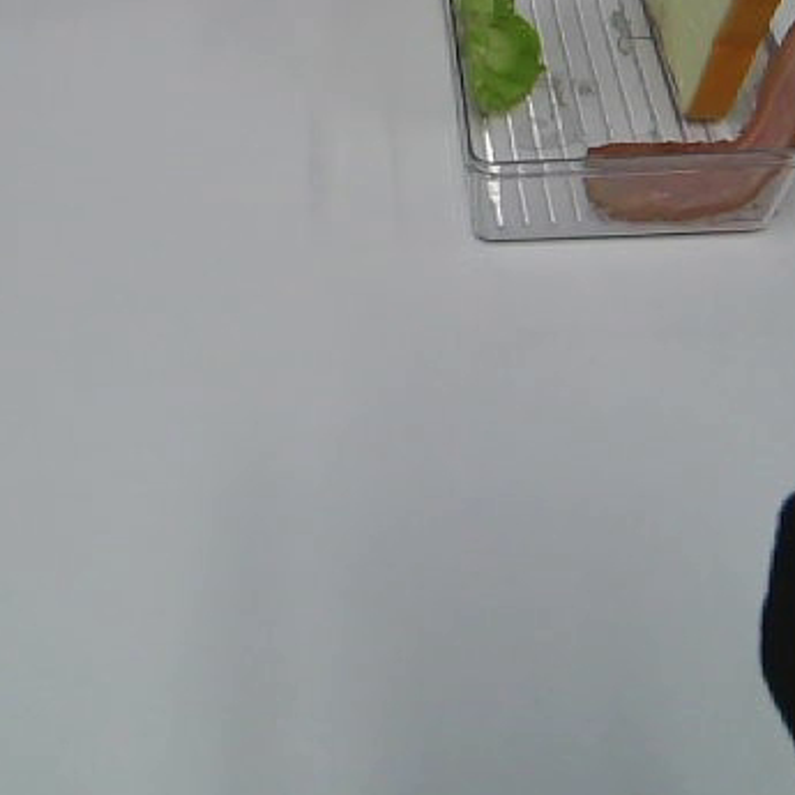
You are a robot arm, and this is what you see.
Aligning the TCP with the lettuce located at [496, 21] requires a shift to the right.
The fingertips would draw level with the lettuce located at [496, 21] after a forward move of 419 mm.
